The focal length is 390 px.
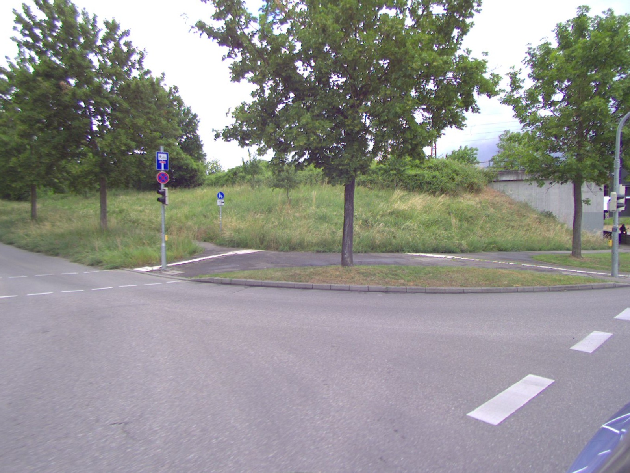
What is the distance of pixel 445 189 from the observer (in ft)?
106

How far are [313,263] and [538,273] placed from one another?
745cm

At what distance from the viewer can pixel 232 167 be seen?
46763mm

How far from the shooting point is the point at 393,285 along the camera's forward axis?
1053 cm

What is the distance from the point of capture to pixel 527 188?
34901 millimetres

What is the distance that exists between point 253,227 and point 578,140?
620 inches

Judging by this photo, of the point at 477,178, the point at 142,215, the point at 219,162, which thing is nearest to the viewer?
the point at 142,215

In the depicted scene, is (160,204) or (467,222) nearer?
(467,222)

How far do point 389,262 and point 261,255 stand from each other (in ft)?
18.0

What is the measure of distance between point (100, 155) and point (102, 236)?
400 centimetres

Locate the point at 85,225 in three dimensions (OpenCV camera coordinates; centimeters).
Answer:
(-1417, -63, 2363)

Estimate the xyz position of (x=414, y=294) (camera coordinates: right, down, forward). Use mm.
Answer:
(2463, 1390, 9859)

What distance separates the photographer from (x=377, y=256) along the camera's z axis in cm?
1693

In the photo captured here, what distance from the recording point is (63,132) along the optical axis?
1811 centimetres

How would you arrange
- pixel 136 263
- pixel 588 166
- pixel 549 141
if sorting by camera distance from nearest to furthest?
pixel 136 263, pixel 588 166, pixel 549 141

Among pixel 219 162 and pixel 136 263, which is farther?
pixel 219 162

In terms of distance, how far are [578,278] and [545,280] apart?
1199 mm

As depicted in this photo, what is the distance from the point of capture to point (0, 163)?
81.1 feet

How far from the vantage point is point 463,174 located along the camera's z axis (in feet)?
110

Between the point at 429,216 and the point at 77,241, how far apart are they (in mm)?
19265

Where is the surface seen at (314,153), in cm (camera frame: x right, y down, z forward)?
(-2, -220, 1075)

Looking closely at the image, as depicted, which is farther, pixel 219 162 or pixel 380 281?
pixel 219 162

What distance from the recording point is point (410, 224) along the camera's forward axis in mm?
22312
